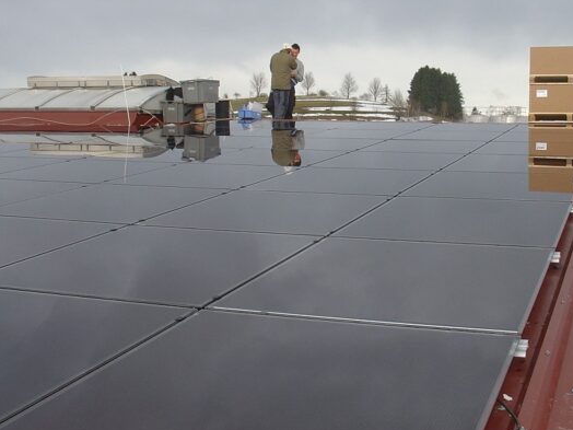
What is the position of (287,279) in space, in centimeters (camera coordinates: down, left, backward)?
(30, 0, -346)

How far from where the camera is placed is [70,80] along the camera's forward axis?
16550 mm

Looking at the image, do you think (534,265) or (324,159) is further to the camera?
(324,159)

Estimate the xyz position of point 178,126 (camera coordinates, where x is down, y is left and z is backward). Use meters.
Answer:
(-1.71, 2.07, -14.39)

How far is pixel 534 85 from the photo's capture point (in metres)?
13.7

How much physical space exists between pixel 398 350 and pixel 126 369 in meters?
0.90

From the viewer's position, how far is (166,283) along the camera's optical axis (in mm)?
3459

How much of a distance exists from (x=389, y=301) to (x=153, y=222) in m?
2.27

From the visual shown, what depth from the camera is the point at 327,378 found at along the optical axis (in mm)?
2343

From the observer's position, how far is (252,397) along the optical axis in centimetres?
223

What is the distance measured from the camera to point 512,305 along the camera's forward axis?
2961mm

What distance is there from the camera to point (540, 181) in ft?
21.0

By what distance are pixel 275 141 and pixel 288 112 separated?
4.80 meters

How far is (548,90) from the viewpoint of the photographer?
44.7 feet

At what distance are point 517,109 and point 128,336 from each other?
120 feet

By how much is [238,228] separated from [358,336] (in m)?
2.09

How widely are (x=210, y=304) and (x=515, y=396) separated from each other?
4.30 ft

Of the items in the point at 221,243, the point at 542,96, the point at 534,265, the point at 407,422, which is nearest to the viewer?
the point at 407,422

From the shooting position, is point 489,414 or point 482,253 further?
point 482,253

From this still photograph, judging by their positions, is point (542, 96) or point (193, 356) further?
point (542, 96)

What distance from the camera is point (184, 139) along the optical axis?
1149 centimetres

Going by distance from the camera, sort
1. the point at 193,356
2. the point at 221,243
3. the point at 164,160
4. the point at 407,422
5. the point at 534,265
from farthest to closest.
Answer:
the point at 164,160, the point at 221,243, the point at 534,265, the point at 193,356, the point at 407,422

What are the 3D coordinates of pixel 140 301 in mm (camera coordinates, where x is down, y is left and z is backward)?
(364, 616, -3213)
